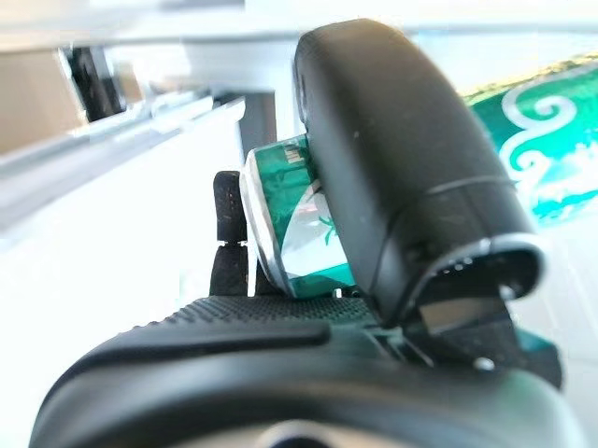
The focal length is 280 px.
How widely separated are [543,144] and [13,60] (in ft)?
1.718

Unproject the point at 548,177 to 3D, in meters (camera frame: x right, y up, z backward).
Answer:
(0.076, 0.013, -0.086)

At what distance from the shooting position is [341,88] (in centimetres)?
6.0

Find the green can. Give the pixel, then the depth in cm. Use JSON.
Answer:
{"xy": [299, 242], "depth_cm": 8.4}

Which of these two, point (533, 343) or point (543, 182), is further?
point (543, 182)

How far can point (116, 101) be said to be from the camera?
36.8 cm

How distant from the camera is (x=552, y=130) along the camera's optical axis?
0.083 metres

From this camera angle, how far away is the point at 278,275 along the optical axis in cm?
8.8

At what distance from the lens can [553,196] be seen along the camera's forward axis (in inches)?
3.47

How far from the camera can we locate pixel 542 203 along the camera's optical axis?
89 millimetres

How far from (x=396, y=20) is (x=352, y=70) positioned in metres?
0.204

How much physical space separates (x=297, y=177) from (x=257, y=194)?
0.043 feet

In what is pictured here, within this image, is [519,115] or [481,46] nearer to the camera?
[519,115]

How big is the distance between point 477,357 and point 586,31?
270 mm

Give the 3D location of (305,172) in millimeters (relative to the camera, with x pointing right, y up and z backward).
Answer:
(3, 14, -83)

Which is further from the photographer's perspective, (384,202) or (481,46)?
(481,46)

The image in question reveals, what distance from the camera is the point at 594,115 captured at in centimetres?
8.2

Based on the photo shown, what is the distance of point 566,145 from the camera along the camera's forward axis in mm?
83
